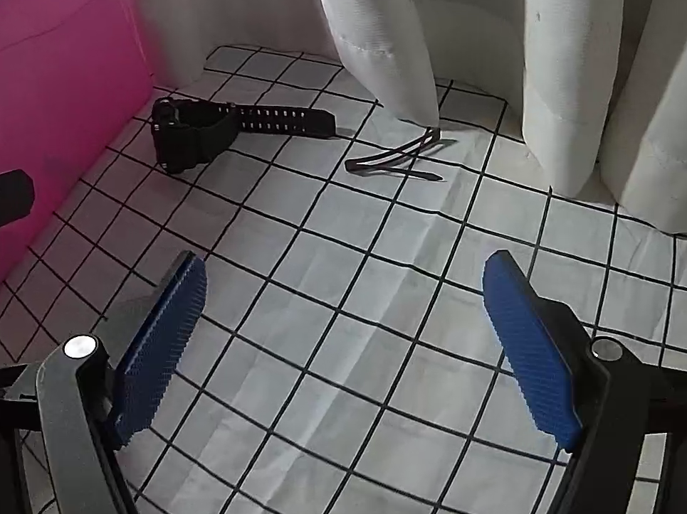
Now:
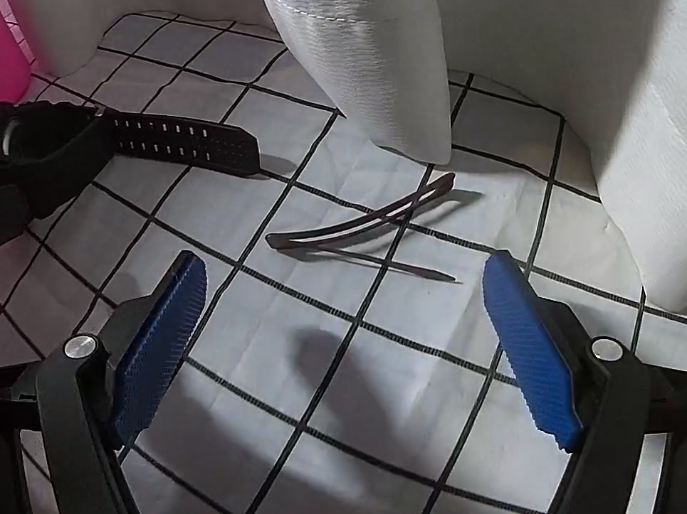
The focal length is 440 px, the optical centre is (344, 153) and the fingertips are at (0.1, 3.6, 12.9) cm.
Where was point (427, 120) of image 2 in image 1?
[425, 104]
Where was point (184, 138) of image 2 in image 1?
[289, 118]
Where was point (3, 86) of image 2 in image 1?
[134, 93]
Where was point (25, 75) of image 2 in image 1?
[149, 87]
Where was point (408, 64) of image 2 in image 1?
[413, 73]
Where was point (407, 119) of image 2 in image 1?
[414, 101]
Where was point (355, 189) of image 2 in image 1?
[388, 141]
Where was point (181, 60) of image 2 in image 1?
[272, 77]
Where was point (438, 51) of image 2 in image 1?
[428, 66]
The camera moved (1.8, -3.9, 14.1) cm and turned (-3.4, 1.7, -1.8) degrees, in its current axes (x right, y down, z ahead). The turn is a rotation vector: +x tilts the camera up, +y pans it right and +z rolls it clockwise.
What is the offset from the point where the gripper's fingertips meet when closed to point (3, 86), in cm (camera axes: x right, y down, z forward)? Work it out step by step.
Same point in image 1: (134, 93)
Lens distortion: too large to triangulate
Depth ≈ 21.4 cm
Right of the camera ≈ -21.6 cm
Down from the camera ≈ -4.2 cm
From the fingertips = (right, down, depth) − fingertips = (-21.6, -4.2, 21.4) − (0.1, 3.6, 12.9) = (-21.7, -7.8, 8.5) cm
Between the fingers? no
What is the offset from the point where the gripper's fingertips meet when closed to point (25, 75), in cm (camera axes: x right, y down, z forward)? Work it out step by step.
Same point in image 1: (149, 87)
Lens distortion: too large to triangulate
Depth ≈ 22.8 cm
Right of the camera ≈ -20.9 cm
Down from the camera ≈ -5.1 cm
From the fingertips = (right, down, depth) − fingertips = (-20.9, -5.1, 22.8) − (0.1, 3.6, 12.9) = (-21.0, -8.7, 9.9) cm
Between the fingers? no
